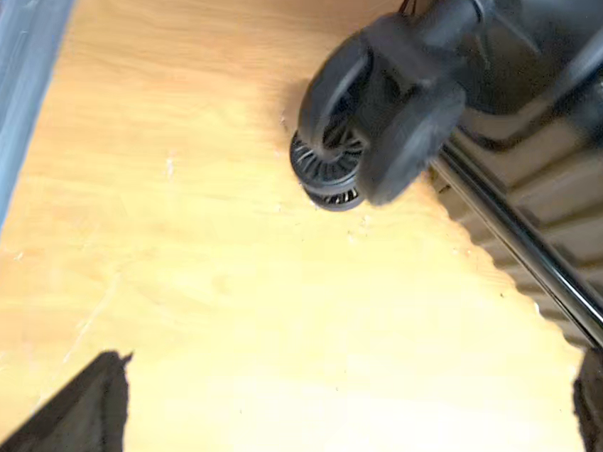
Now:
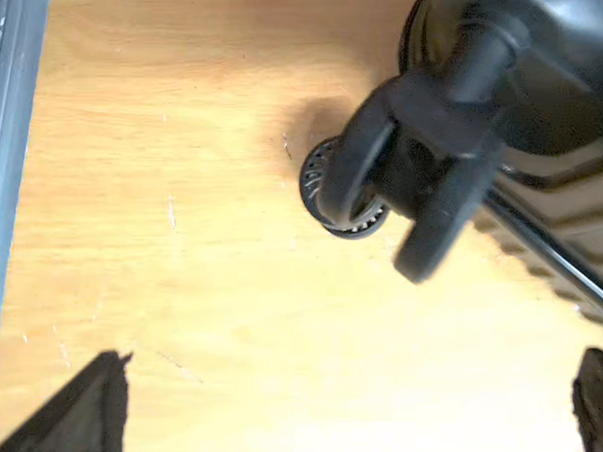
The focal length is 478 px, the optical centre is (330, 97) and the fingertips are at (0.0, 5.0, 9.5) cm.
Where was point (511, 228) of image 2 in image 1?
[473, 196]
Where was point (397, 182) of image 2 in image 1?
[369, 120]
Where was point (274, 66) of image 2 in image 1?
[282, 46]
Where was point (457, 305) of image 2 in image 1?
[429, 289]
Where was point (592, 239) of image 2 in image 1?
[538, 202]
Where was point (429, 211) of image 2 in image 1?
[389, 130]
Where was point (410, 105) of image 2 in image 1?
[383, 39]
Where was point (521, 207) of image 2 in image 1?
[482, 174]
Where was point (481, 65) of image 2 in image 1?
[451, 19]
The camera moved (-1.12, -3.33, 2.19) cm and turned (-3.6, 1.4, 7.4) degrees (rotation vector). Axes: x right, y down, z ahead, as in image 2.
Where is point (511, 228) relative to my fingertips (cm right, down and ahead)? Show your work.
Same point in image 1: (473, 196)
Lens distortion: small
With the camera's turn undone = (473, 196) rotated by (3.6, -1.4, -7.4) degrees = (468, 146)
Parallax in y = 146 - 228 = -82 px
Pixels from centre = 146 - 97 = 49 px
Depth = (focal length · move down - pixels from centre · move ahead) / parallax = (478 · (-3.33) - 49 · 2.19) / (-82) = (-1591.74 - 107.31) / (-82) = -1699.05 / (-82) = 20.7 cm
Right of the camera ≈ 7.8 cm
Down from the camera ≈ 5.3 cm
From the fingertips = (right, down, depth) - fingertips = (7.8, 5.3, 20.7) - (0.0, 5.0, 9.5) = (7.8, 0.3, 11.2) cm
Would closing now pinch that exact spot? no
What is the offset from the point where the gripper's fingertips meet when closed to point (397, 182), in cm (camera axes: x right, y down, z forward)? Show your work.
Same point in image 1: (369, 120)
Lens distortion: small
With the camera's turn undone = (369, 120) rotated by (3.6, -1.4, -7.4) degrees = (358, 86)
Parallax in y = 86 - 182 = -96 px
Pixels from centre = 86 - 97 = -11 px
Depth = (focal length · move down - pixels from centre · move ahead) / parallax = (478 · (-3.33) - (-11) · 2.19) / (-96) = (-1591.74 - (-24.09)) / (-96) = -1567.65 / (-96) = 16.3 cm
Right of the camera ≈ 2.3 cm
Down from the camera ≈ 2.7 cm
From the fingertips = (right, down, depth) - fingertips = (2.3, 2.7, 16.3) - (0.0, 5.0, 9.5) = (2.3, -2.3, 6.8) cm
Would closing now pinch that exact spot? no
